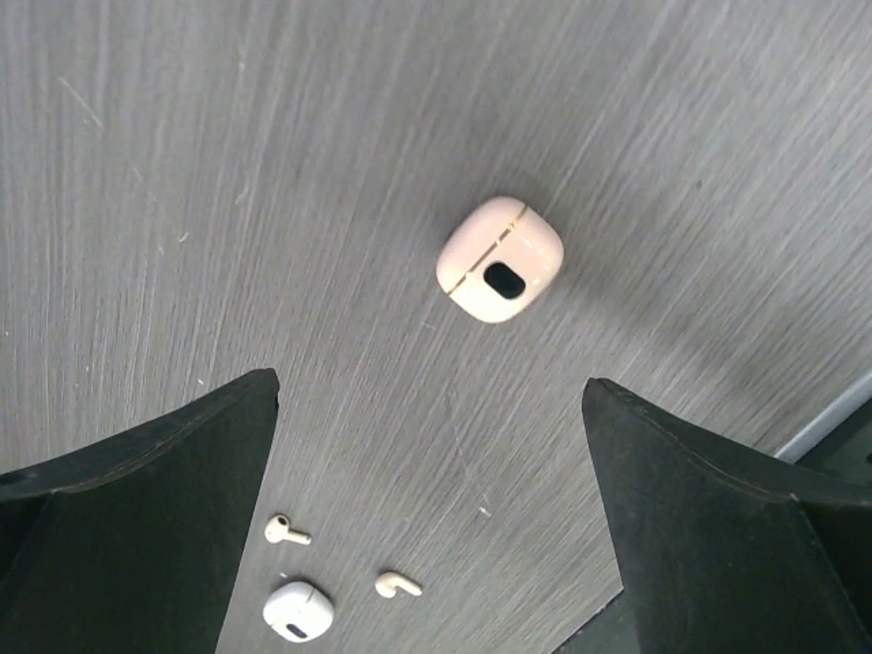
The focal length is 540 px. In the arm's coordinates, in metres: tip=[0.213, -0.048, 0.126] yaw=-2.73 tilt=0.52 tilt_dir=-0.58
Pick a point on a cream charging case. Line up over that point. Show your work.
Cream charging case: pixel (500, 258)
Spot straight below the gripper: (493, 283)
Offset right in the image: about 0.002 m
Offset up in the image: about 0.011 m
Image right, in the arm's axes = (cos(yaw), sin(yaw)) = (cos(-2.73), sin(-2.73)) = (-0.916, -0.400)
Image up, in the arm's axes = (-sin(yaw), cos(yaw)) = (0.400, -0.916)
Move = offset right * image right + offset up * image up = 0.002 * (-0.916, -0.400) + 0.011 * (0.400, -0.916) = (0.003, -0.011) m
New position = tip + move = (0.213, -0.048) + (0.003, -0.011) = (0.216, -0.059) m
Distance to move = sqrt(0.003^2 + (-0.011)^2) = 0.011 m
Lined up to begin with (within 0.02 m)? 0.011 < 0.02, so yes
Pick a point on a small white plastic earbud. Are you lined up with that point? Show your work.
Small white plastic earbud: pixel (388, 582)
Spot straight below the gripper: (493, 283)
Offset right in the image: about -0.062 m
Offset up in the image: about -0.230 m
Image right, in the arm's axes = (cos(yaw), sin(yaw)) = (cos(-2.73), sin(-2.73)) = (-0.916, -0.400)
Image up, in the arm's axes = (-sin(yaw), cos(yaw)) = (0.400, -0.916)
Move = offset right * image right + offset up * image up = -0.062 * (-0.916, -0.400) + (-0.230) * (0.400, -0.916) = (-0.035, 0.235) m
New position = tip + move = (0.213, -0.048) + (-0.035, 0.235) = (0.178, 0.187) m
Distance to move = sqrt((-0.035)^2 + 0.235^2) = 0.238 m
Lined up (within 0.02 m)? 0.238 >= 0.02, so no
